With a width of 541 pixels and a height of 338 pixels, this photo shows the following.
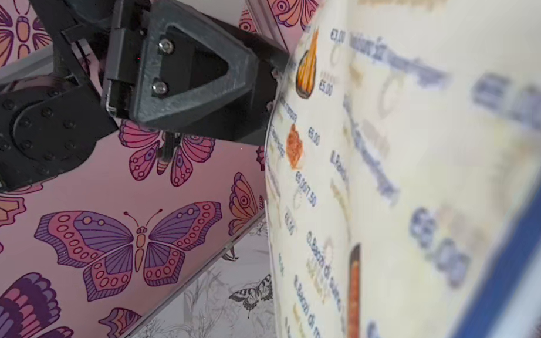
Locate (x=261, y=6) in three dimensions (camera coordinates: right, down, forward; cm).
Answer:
(-0.9, -28.8, 77.6)

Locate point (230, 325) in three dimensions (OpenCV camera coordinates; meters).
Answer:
(-0.054, 0.219, 0.612)

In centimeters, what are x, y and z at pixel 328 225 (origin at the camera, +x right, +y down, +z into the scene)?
(1.6, 1.4, 10.6)

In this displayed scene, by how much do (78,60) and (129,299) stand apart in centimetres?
57.6

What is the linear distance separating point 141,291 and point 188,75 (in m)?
0.64

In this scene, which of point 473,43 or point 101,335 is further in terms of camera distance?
point 101,335

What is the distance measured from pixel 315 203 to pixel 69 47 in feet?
0.79

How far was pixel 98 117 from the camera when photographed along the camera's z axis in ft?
1.02

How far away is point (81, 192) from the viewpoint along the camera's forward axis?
70.6 centimetres

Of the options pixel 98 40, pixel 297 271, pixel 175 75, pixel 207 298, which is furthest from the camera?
pixel 207 298

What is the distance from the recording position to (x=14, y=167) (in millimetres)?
305

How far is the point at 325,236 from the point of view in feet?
0.35

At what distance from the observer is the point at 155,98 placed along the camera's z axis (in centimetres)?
22.8

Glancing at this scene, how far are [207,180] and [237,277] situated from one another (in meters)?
0.21

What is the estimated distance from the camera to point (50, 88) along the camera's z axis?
0.30m

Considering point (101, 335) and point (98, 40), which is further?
point (101, 335)

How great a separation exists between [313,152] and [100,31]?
214mm

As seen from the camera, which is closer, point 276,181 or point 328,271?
point 328,271

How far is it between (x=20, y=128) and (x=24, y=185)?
3.8 centimetres

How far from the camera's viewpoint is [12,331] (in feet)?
2.28

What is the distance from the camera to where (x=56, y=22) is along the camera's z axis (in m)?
0.29

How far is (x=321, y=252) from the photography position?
108mm

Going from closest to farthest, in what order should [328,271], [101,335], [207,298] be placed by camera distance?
[328,271], [207,298], [101,335]
